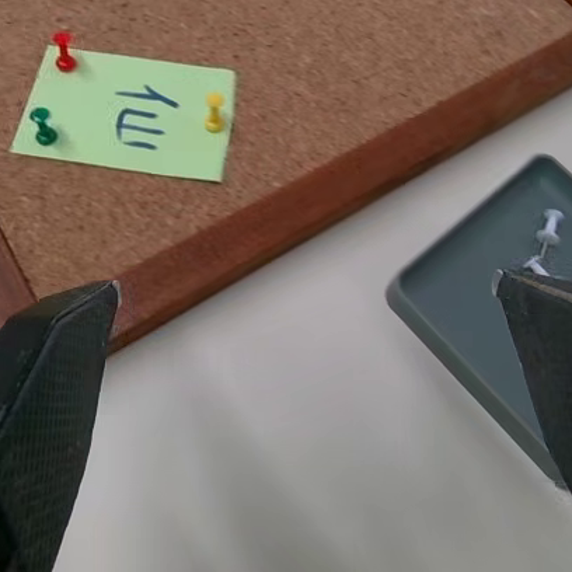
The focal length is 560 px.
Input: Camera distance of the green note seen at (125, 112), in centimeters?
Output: About 20.4 cm.
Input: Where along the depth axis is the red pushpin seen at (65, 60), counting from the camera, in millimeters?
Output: About 208 mm.
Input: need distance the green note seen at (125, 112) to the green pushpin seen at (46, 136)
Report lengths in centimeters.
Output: About 2.9 cm.
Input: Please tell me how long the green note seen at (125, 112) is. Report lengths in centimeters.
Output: About 7.5 cm.
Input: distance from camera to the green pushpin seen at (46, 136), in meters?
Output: About 0.195 m.
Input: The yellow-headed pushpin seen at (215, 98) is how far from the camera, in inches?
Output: About 7.8 in.
